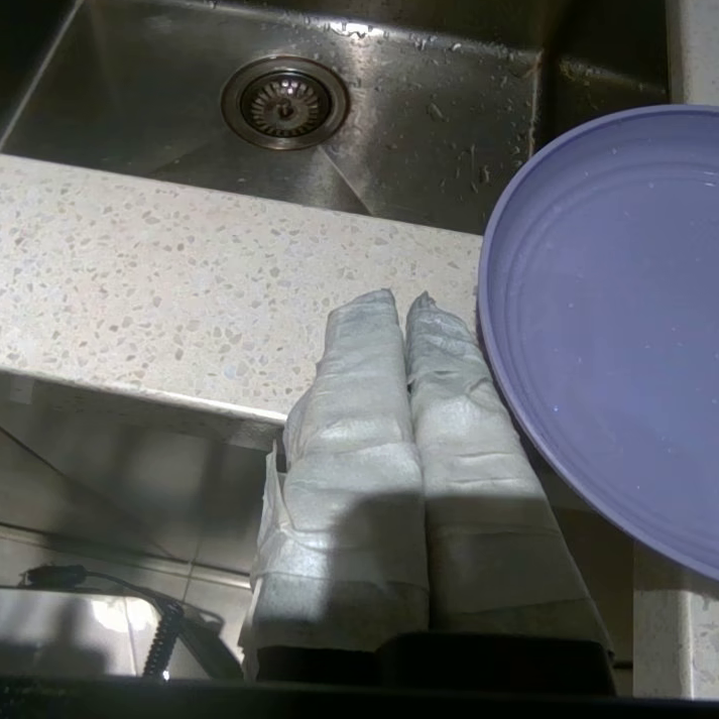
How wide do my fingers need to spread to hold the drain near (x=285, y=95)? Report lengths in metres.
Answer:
0.11 metres wide.
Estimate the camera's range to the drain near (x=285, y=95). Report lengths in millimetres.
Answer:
It's 601 millimetres away.
